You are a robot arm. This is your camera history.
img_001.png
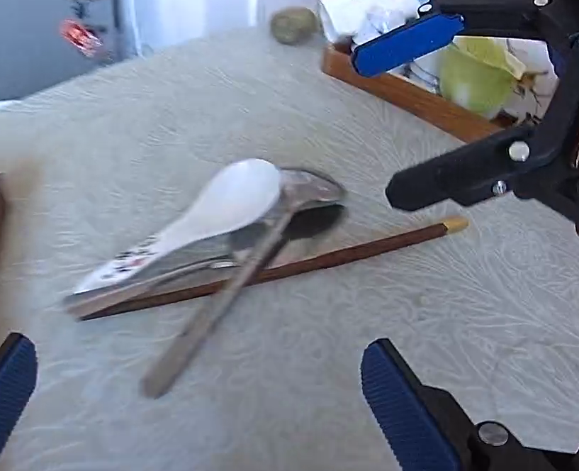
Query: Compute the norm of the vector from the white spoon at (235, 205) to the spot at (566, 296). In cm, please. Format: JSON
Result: {"result_cm": 22.9}
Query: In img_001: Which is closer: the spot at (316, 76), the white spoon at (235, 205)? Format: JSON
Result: {"result": "white spoon at (235, 205)"}
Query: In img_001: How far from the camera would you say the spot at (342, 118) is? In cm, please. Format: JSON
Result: {"result_cm": 37.0}
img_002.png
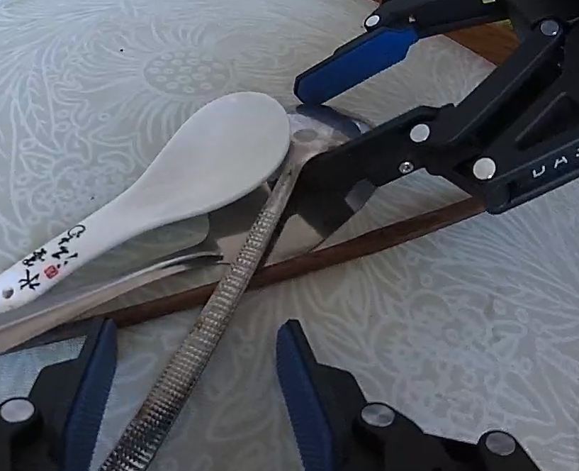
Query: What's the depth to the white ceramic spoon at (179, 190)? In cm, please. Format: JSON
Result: {"result_cm": 14.9}
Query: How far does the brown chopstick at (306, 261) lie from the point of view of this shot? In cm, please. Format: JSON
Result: {"result_cm": 14.8}
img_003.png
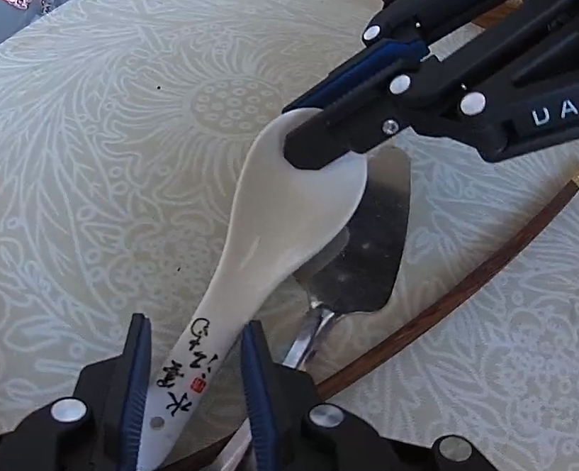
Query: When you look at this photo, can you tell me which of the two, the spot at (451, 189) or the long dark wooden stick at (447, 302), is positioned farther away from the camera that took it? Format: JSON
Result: {"result": "spot at (451, 189)"}
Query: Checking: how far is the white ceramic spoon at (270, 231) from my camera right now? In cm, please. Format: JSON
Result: {"result_cm": 14.1}
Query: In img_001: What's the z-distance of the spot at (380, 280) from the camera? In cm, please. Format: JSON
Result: {"result_cm": 23.8}
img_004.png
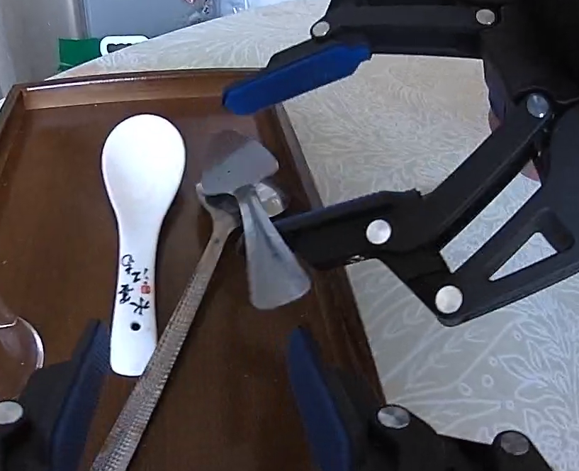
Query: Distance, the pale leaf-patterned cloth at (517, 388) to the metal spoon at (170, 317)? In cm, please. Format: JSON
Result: {"result_cm": 16.6}
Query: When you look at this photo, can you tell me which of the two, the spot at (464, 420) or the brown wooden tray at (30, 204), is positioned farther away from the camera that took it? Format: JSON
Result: {"result": "brown wooden tray at (30, 204)"}
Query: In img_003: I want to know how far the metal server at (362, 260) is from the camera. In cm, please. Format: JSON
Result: {"result_cm": 15.5}
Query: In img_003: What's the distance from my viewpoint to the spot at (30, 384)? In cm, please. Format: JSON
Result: {"result_cm": 11.7}
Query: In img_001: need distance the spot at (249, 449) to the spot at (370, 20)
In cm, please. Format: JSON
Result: {"result_cm": 41.8}
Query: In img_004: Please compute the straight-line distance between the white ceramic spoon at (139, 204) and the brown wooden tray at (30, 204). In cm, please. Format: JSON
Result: {"result_cm": 6.4}
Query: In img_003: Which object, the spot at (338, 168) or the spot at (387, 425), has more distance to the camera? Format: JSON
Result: {"result": "spot at (338, 168)"}
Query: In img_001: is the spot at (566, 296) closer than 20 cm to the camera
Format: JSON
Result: {"result": false}
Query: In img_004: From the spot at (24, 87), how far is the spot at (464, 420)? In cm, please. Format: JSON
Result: {"result_cm": 31.8}
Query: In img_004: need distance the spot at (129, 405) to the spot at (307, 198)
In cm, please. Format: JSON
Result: {"result_cm": 11.9}
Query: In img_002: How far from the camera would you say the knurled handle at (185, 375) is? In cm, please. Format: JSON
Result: {"result_cm": 11.7}
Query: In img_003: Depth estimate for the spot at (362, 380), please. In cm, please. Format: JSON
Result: {"result_cm": 13.0}
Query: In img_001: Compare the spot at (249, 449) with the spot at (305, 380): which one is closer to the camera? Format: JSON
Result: {"result": "spot at (249, 449)"}
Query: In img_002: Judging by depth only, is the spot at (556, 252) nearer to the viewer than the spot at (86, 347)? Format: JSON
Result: {"result": false}
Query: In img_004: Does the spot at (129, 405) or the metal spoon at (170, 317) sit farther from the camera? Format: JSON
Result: {"result": "metal spoon at (170, 317)"}
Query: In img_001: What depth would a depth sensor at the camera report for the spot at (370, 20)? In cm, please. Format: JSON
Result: {"result_cm": 41.8}
